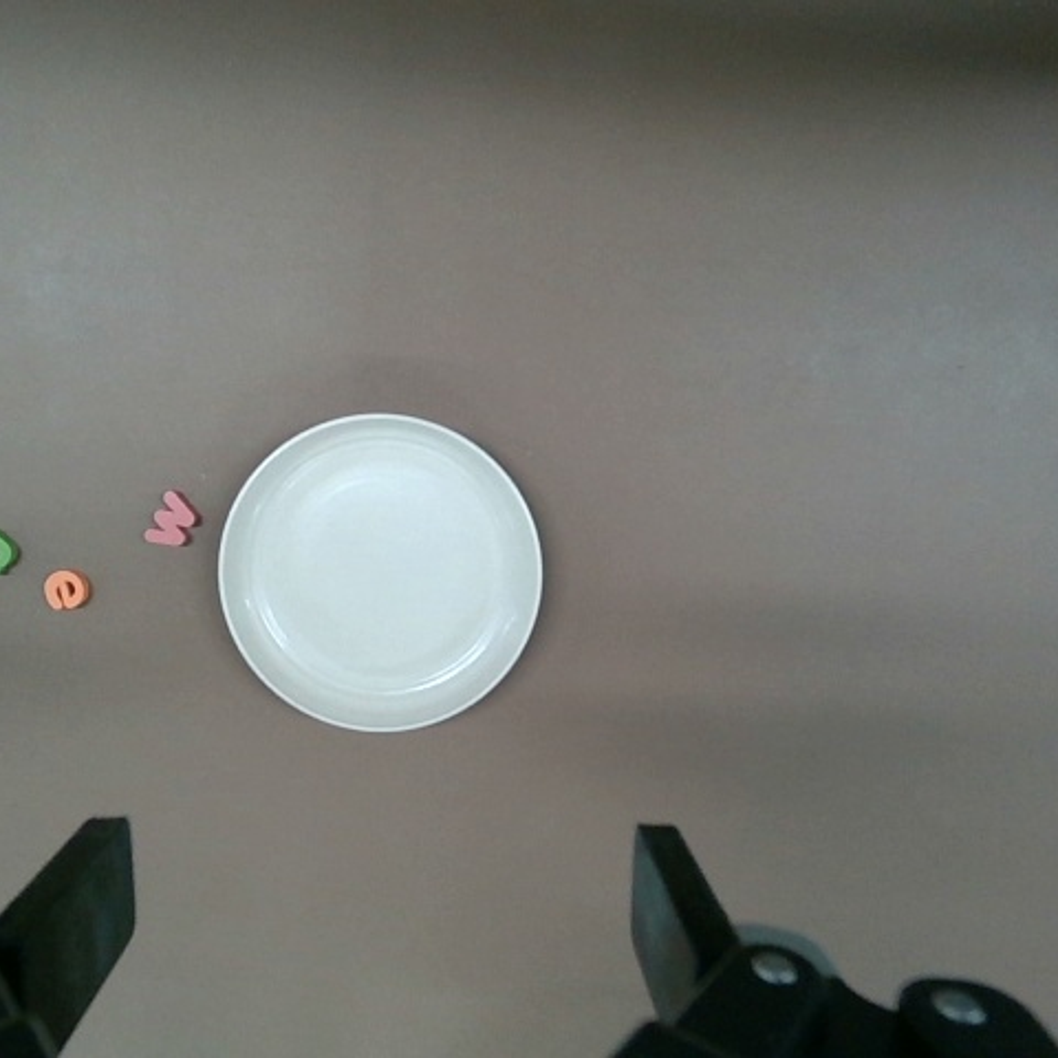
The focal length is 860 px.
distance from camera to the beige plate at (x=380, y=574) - 54.4 centimeters
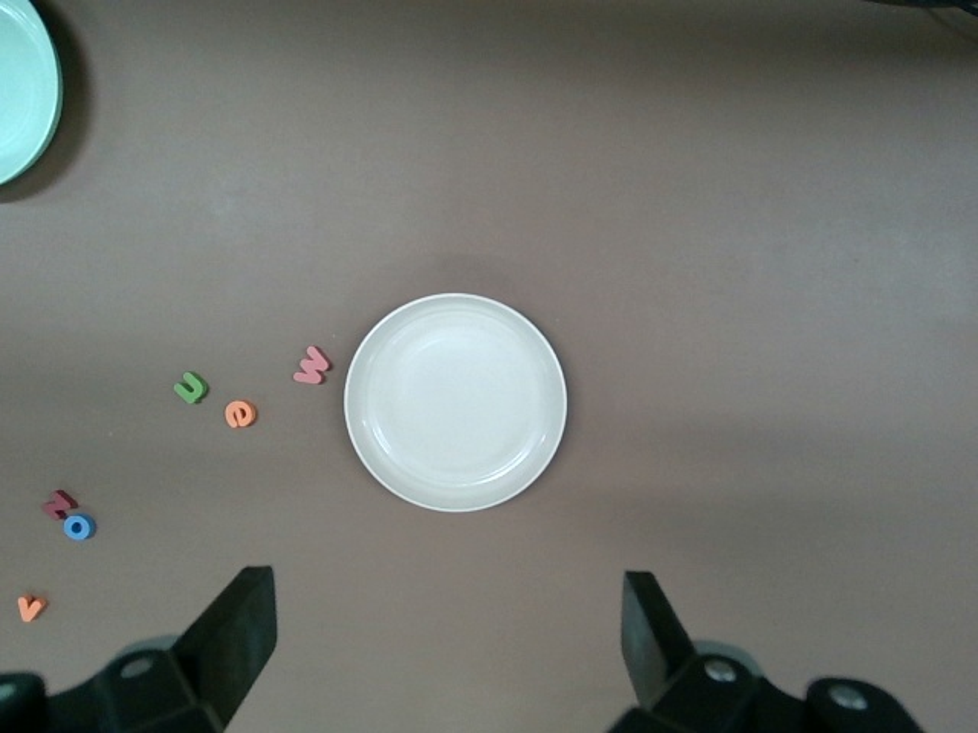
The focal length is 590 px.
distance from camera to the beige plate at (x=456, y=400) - 54.8 centimeters
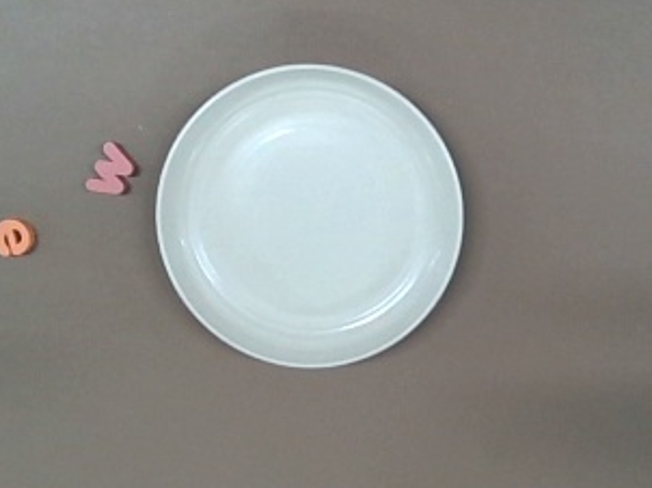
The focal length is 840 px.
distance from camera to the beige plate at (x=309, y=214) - 56.0 centimeters
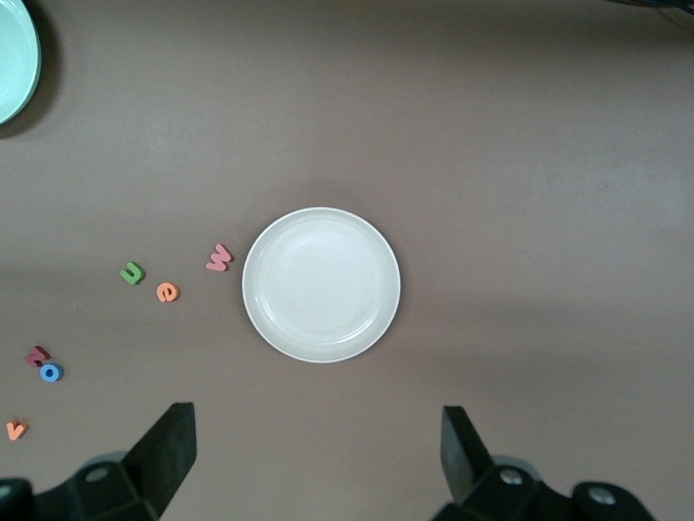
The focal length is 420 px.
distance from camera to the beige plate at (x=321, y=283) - 54.7 centimeters
